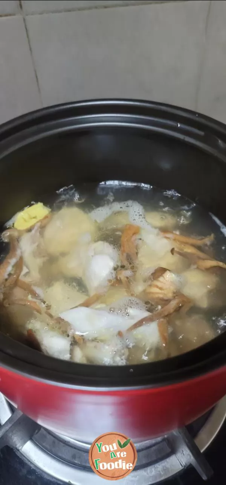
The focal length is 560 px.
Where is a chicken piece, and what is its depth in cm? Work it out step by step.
Location: (102, 320)
Edges: (62, 318), (149, 314)
Size in pixels = sqrt((149 - 62)**2 + (318 - 314)**2) = 87 px
Real size ~ 7.5 cm
Depth = focal length * real size / size in pixels = 560 * 7.5 / 87 = 48.3 cm
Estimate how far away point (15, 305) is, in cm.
50.5
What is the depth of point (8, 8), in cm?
55.5
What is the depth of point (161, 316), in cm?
48.2
